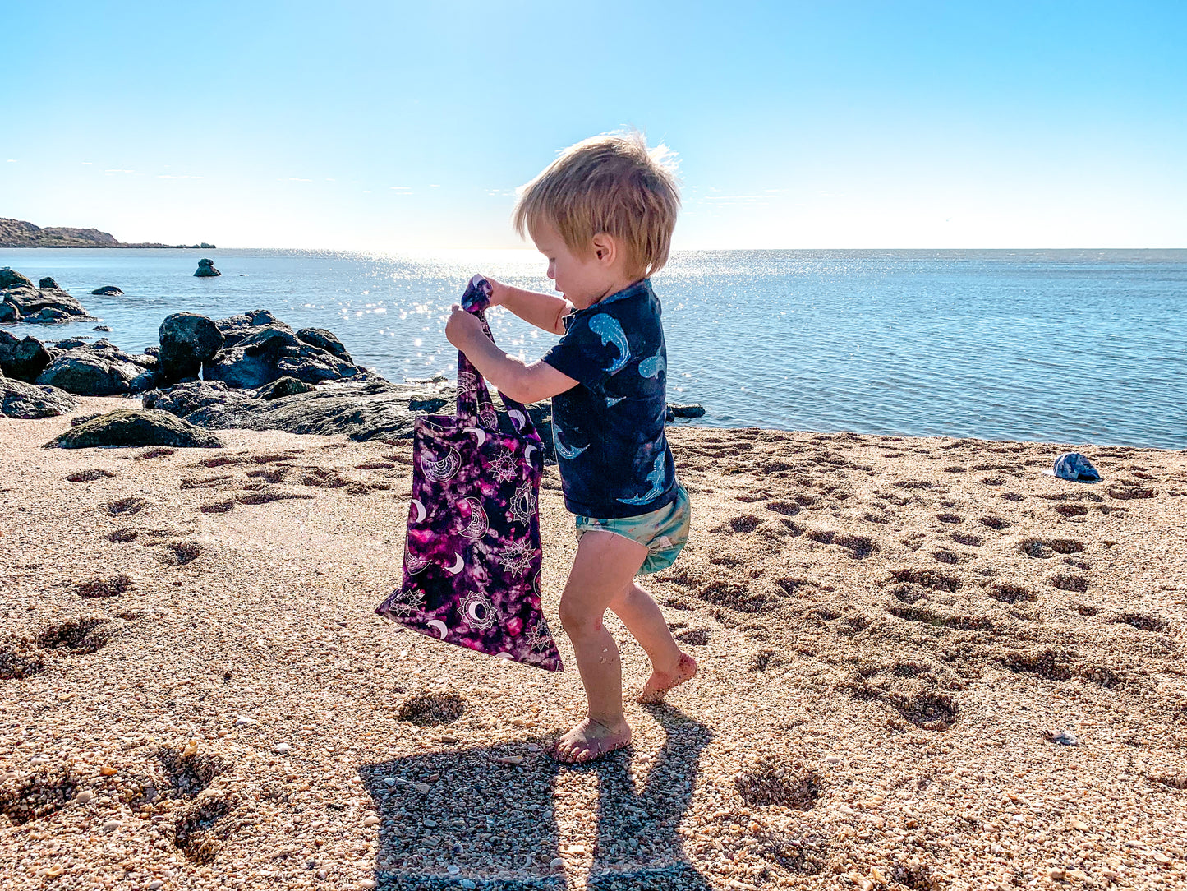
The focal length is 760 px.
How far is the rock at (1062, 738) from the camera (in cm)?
269.9
